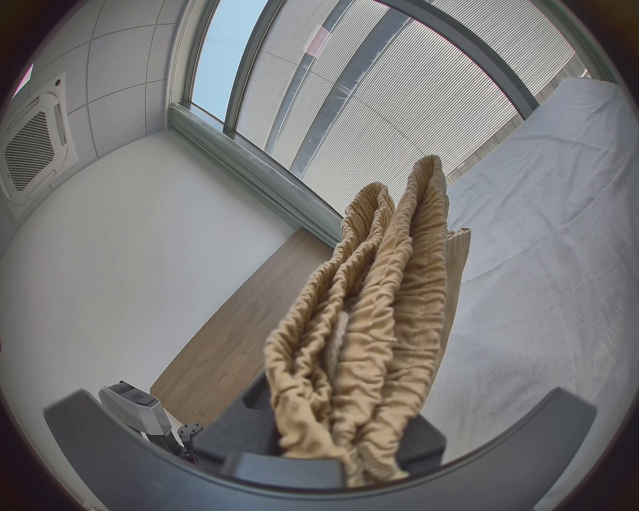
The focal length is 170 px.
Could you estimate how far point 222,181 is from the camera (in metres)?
1.359

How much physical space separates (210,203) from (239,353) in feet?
3.610

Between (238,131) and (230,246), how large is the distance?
1.108 metres

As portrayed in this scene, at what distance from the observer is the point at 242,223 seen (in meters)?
1.249

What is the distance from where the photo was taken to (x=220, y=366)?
0.714 metres

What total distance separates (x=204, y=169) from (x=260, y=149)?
0.569m

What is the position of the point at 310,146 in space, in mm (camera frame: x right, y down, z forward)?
(-63, -785, 1118)

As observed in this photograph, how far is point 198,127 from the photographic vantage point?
3.780ft

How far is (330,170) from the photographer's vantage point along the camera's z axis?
3.805ft

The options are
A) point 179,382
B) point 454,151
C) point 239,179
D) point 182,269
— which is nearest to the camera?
point 179,382

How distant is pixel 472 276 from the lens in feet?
1.051

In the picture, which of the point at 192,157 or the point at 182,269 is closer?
the point at 182,269

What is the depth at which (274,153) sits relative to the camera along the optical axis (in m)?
1.289

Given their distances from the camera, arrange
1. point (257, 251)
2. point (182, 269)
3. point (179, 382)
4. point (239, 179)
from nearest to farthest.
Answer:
point (179, 382), point (182, 269), point (257, 251), point (239, 179)

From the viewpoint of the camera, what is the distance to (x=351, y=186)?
3.774 ft

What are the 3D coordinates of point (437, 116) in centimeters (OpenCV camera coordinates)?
(62.7, -73.4, 63.9)

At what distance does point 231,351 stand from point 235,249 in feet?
2.155

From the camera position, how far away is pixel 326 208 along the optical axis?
4.113ft

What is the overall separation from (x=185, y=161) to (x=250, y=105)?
810 mm

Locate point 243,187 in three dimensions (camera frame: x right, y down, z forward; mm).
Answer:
(-676, -615, 1423)

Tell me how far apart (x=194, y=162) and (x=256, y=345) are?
170.2cm

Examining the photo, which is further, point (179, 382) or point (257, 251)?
point (257, 251)

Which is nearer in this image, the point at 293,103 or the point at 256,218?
the point at 293,103
